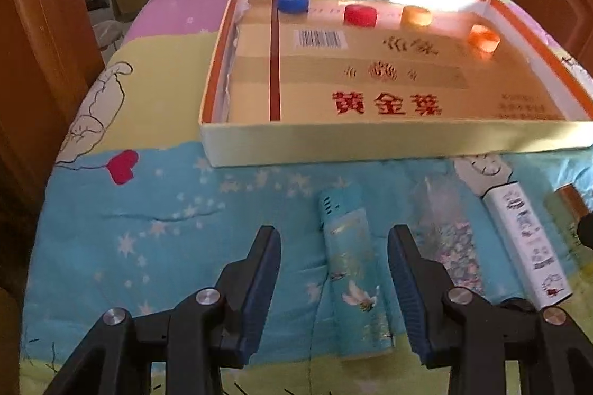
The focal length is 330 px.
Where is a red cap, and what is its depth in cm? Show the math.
Position in the image: (358, 15)
Edge pixels: (344, 12), (377, 18)
Apparent span = √((377 − 344)² + (18 − 12)²) = 34 px
Physical span ≈ 3.0 cm
Depth = focal length × physical span ÷ apparent span = 330 × 3.0 ÷ 34 = 29.1 cm
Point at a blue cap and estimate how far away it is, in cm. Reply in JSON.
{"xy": [293, 3], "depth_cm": 28.0}
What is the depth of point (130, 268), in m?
0.12
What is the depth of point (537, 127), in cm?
18.4
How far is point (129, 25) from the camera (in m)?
1.45
